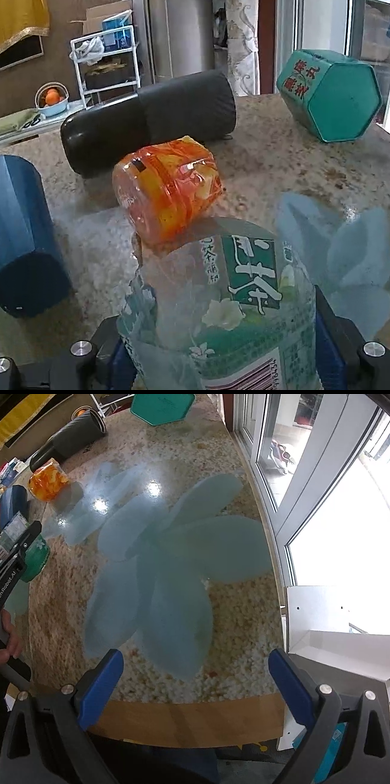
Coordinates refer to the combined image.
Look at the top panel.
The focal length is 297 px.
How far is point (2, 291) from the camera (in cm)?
13.4
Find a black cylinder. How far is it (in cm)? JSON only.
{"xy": [149, 125], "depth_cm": 26.9}
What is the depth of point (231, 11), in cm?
117.3
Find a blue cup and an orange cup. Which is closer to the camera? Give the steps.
Blue cup: at (16, 236), depth ≈ 14.4 cm
Orange cup: at (168, 190), depth ≈ 17.8 cm
Depths: 14.4 < 17.8
Answer: blue cup
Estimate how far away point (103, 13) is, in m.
1.33
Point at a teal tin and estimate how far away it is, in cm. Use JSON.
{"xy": [329, 95], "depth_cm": 29.5}
